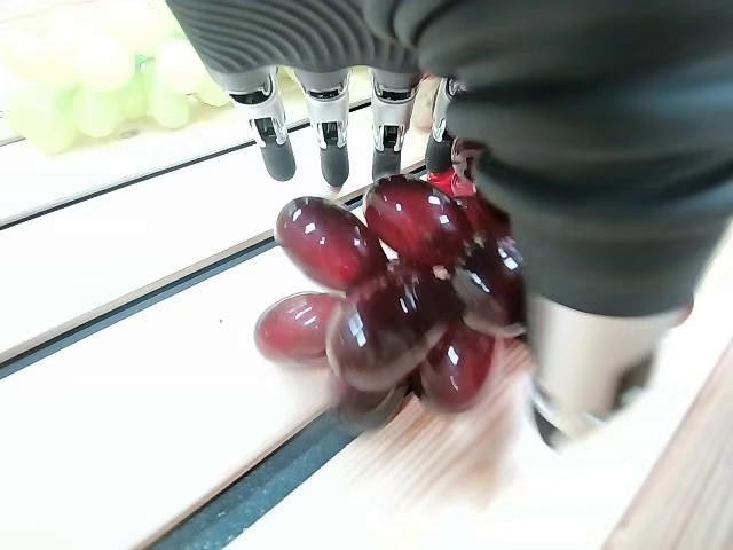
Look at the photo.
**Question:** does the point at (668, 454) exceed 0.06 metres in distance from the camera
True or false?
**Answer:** true

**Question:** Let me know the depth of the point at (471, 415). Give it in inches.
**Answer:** Depth: 5.0 inches.

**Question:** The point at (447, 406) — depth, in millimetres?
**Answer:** 111 millimetres from the camera.

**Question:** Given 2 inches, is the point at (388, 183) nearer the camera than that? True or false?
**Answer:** false

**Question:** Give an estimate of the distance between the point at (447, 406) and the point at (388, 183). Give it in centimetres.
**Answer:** roughly 7.5 centimetres

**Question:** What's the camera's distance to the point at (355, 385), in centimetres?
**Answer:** Looks like 10.4 centimetres.

